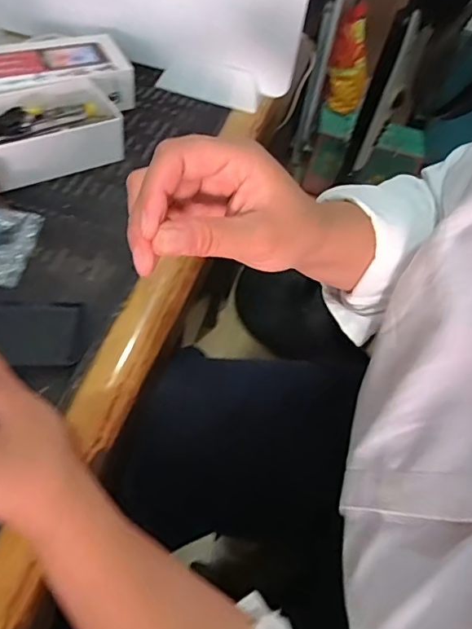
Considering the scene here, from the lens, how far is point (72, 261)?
442mm

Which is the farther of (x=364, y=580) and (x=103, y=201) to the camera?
(x=103, y=201)

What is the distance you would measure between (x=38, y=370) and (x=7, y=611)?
0.136 m

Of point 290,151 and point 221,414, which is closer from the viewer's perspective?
point 221,414

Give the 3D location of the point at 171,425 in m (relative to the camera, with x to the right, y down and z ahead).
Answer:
(-0.061, 0.097, 0.501)

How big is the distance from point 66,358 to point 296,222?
0.658 feet

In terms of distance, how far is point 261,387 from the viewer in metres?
0.530

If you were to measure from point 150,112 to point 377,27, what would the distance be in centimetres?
132.5

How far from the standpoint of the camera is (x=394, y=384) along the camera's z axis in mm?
338

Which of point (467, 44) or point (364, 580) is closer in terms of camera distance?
point (364, 580)

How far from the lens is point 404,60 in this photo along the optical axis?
0.895m

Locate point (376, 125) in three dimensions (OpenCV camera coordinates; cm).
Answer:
(27.7, -37.6, 100.7)

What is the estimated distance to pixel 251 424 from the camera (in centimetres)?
52.8

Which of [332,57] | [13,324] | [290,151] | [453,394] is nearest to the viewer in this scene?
[453,394]

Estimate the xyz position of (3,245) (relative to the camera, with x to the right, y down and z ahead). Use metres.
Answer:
(-0.196, -0.059, 0.426)

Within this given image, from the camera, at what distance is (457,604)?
0.849 ft

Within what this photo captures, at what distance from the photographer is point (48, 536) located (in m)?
0.282

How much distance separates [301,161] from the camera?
1769 millimetres

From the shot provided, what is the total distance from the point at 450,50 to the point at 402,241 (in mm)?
690

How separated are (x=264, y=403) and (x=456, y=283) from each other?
26.7cm

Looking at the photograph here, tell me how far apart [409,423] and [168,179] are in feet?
0.638

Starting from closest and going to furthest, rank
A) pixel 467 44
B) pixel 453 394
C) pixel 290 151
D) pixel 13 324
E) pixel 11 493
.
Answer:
pixel 11 493
pixel 453 394
pixel 13 324
pixel 467 44
pixel 290 151

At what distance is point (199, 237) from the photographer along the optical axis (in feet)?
0.861
